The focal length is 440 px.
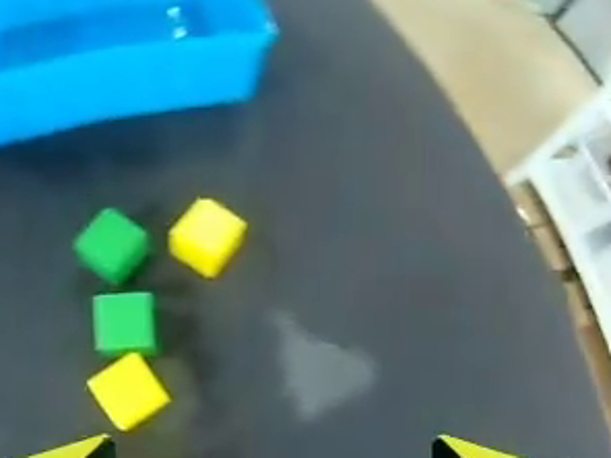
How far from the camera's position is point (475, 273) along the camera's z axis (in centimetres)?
32.0

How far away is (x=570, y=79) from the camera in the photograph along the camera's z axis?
6.893 feet

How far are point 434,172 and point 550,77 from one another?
219.7 centimetres

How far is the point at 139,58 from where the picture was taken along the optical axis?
25.6 cm

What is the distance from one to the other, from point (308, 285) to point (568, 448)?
0.818 feet

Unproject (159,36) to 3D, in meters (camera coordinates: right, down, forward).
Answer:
(-0.129, -0.181, 0.357)

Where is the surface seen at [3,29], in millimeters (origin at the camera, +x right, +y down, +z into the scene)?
(-278, -202, 309)

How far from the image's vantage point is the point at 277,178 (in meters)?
0.311

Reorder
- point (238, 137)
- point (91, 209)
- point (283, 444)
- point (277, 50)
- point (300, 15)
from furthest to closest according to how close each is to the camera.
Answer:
point (300, 15)
point (277, 50)
point (238, 137)
point (91, 209)
point (283, 444)

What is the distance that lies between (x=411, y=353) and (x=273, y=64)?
0.873ft

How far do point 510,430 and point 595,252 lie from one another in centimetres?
131.2

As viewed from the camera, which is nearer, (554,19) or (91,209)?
(91,209)

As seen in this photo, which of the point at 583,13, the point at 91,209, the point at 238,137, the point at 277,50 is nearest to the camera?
the point at 91,209

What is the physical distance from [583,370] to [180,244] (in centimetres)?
33.8

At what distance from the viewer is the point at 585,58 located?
2404 millimetres

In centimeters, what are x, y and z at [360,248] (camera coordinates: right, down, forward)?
(3.8, 1.3, 30.1)

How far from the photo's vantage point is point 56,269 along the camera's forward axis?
9.38 inches

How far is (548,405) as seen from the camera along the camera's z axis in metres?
0.283

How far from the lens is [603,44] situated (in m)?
2.330

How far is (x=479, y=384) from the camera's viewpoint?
0.275m

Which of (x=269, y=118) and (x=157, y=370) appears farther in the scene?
(x=269, y=118)

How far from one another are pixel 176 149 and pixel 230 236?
94mm

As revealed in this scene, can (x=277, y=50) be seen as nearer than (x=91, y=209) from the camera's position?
No
